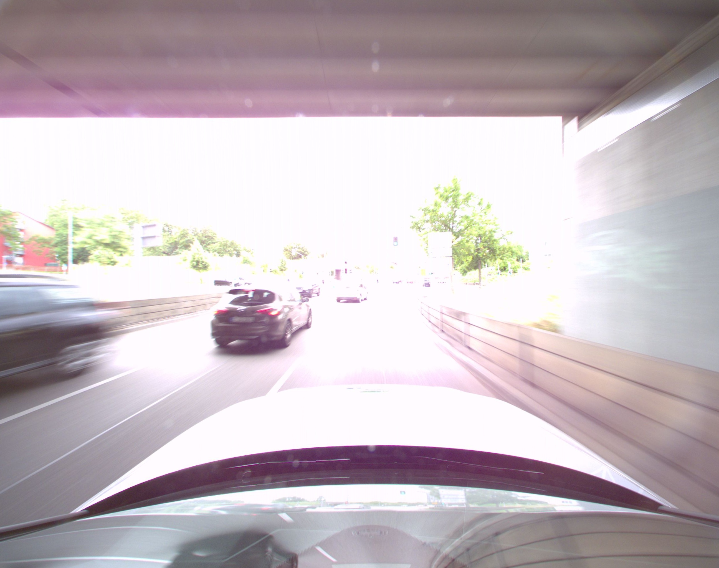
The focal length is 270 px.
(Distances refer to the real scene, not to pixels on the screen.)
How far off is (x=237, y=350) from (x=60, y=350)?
8.97 ft

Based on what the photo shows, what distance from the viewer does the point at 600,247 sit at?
5211 millimetres

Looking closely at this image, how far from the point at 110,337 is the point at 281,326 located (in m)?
3.01

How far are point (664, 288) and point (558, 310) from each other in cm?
226

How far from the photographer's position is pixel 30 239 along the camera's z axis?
56876 mm

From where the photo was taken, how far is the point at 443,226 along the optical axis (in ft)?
88.3

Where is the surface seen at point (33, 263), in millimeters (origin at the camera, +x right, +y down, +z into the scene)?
(-74146, -4259, 60331)

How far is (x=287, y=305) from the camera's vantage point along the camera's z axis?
22.1ft

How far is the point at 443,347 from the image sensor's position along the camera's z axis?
21.3 feet

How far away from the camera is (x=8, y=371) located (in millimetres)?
3580

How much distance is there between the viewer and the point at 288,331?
22.1 feet

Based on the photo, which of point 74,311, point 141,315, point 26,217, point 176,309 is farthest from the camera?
point 26,217

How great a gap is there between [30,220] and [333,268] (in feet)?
223

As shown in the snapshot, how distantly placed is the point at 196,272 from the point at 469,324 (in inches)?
2538

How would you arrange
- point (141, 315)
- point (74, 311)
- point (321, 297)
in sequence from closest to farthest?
point (74, 311) → point (141, 315) → point (321, 297)

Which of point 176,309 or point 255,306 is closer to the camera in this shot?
point 255,306

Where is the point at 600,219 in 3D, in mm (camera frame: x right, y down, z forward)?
(4574, -1210, 5214)

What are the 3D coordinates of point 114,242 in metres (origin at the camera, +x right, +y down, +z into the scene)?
(-16.55, -2.60, 17.82)

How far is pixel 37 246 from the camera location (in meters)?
56.8

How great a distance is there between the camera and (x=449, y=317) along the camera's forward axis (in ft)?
23.4

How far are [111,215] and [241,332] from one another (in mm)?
19372

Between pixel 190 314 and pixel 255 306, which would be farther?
pixel 190 314

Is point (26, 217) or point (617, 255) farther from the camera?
point (26, 217)
